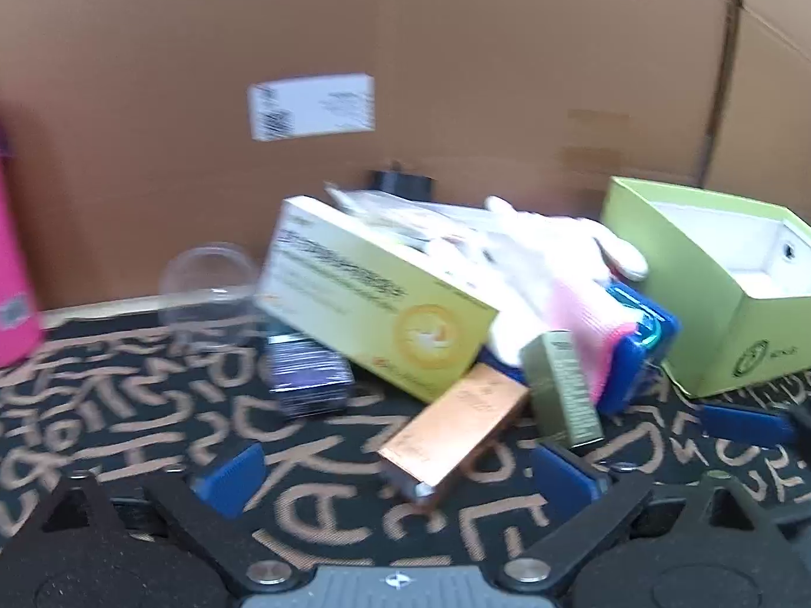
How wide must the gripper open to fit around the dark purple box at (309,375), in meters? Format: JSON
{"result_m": 0.048}

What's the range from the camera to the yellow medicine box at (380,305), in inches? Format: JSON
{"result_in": 8.5}

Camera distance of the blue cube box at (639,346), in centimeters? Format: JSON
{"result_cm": 20.1}

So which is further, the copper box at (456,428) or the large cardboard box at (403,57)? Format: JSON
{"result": "large cardboard box"}

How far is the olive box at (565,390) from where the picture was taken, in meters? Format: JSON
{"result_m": 0.201}

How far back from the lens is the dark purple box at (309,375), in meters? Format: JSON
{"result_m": 0.219}

